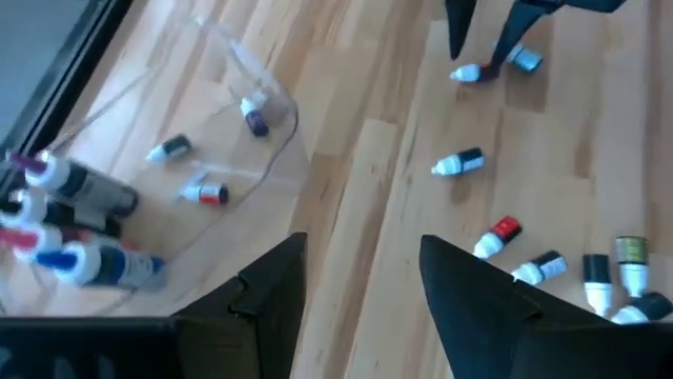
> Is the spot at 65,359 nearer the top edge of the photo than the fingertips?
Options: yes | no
no
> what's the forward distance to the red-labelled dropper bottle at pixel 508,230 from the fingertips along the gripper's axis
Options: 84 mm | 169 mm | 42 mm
169 mm
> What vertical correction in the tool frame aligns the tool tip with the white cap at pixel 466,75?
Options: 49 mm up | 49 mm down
49 mm up
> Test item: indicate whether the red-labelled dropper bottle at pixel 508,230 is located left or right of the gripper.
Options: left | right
right
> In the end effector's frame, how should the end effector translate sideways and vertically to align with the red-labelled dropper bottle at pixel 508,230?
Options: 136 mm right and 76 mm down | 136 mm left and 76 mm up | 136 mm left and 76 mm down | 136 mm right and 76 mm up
136 mm right and 76 mm down
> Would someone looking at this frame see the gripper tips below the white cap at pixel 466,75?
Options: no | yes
yes
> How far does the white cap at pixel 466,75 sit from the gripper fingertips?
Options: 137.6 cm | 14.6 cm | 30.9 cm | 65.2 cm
30.9 cm
